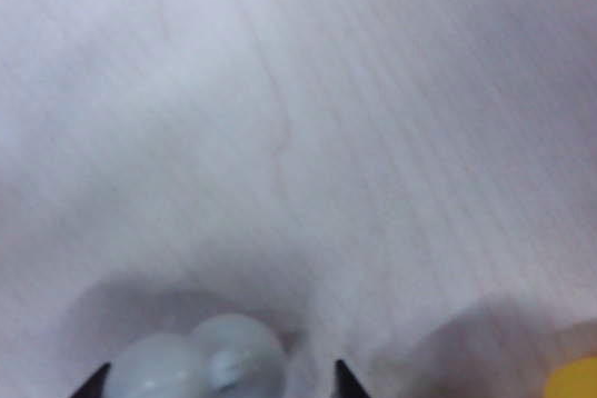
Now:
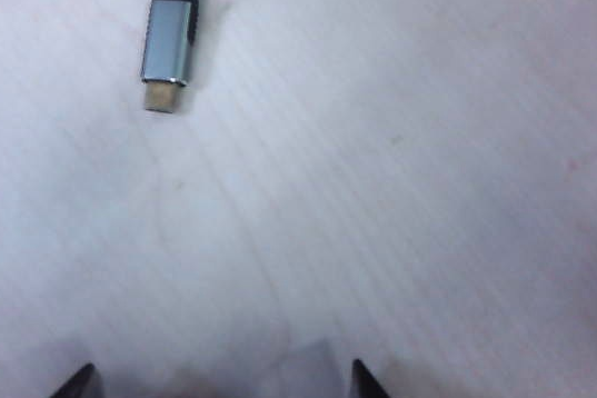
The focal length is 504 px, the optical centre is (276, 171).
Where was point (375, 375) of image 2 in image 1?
on the gripper
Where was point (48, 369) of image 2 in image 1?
[51, 153]
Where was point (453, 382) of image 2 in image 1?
[443, 175]
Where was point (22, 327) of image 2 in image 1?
[23, 113]
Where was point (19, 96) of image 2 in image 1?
out of view
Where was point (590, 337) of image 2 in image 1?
[579, 137]
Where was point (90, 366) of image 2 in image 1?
on the gripper
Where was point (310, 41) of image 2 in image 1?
out of view
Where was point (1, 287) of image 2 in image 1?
[0, 73]
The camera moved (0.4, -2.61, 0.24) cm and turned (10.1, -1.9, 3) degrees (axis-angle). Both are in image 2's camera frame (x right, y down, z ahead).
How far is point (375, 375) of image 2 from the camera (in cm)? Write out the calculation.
Same point in image 1: it moves with the camera, so can't triangulate
Depth by eye ~ 10.9 cm
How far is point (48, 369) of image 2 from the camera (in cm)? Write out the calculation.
Same point in image 1: (51, 153)
Lens distortion: small
Without the rotation = (51, 153) rotated by (-10.1, 1.9, -3) degrees = (70, 253)
Parallax in y = 253 - 369 = -116 px
Pixels from centre = 253 - 171 = 82 px
Depth = (focal length * move down - pixels from centre * move ahead) / parallax = (504 * (-2.61) - 82 * 0.24) / (-116) = (-1315.44 - 19.68) / (-116) = -1335.12 / (-116) = 11.5 cm
